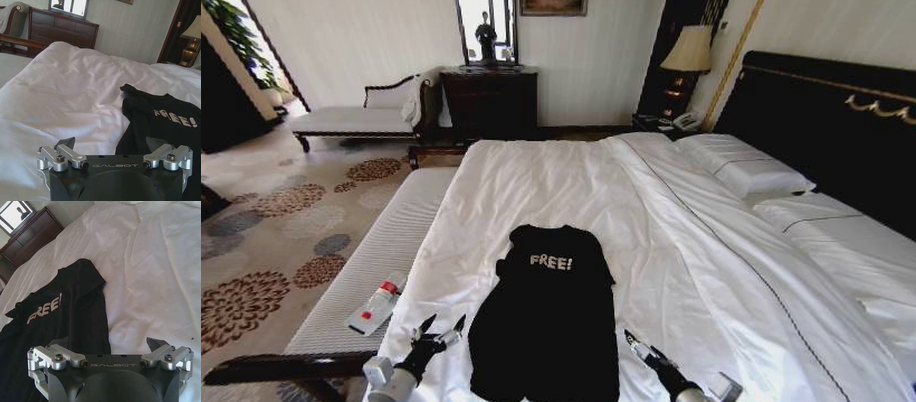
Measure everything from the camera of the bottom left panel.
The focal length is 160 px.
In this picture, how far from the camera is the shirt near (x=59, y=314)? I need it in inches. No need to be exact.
20 in

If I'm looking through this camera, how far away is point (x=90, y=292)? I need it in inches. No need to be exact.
18 in

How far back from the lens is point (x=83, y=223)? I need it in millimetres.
1168 mm

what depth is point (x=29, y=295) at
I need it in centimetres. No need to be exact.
73 cm

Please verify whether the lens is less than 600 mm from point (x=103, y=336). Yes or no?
yes

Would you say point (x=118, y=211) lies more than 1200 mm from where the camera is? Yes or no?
no

